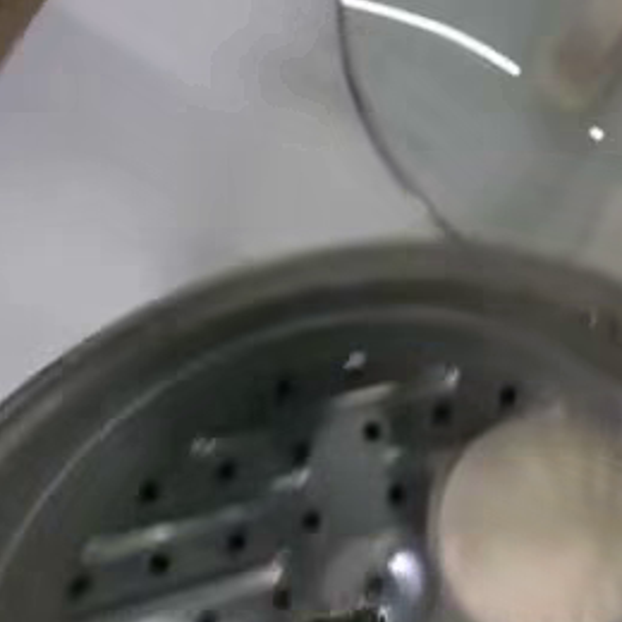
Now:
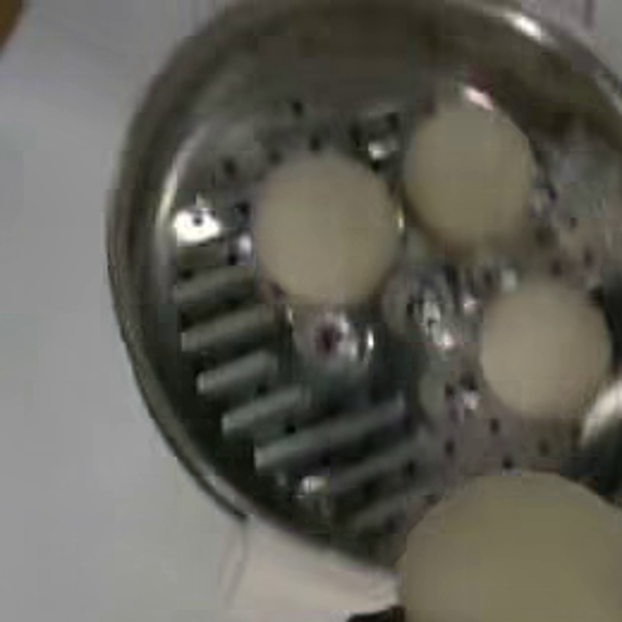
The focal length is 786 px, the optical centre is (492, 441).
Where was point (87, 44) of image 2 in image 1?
[74, 138]
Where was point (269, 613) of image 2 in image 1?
out of view
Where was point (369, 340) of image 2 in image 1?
out of view
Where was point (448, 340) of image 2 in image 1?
out of view
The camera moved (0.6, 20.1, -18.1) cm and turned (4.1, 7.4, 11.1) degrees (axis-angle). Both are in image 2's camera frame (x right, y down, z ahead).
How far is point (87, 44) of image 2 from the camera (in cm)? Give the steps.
Match in image 1: (74, 138)
Lens distortion: small
With the camera's turn undone = (74, 138) rotated by (-4.1, -7.4, -11.1) degrees = (-105, 278)
Disparity in y = 278 − 44 = 234 px
Pixels from centre = 278 − 441 = -163 px
Depth = (focal length × move down − pixels from centre × move ahead) / disparity = (786 × 20.1 − (-163) × (-18.1)) / 234 = (15798.6 − 2950.3) / 234 = 12848.3 / 234 = 54.9 cm
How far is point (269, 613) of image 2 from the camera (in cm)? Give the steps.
Match in image 1: out of view, so can't triangulate
Estimated depth ≈ 34.1 cm
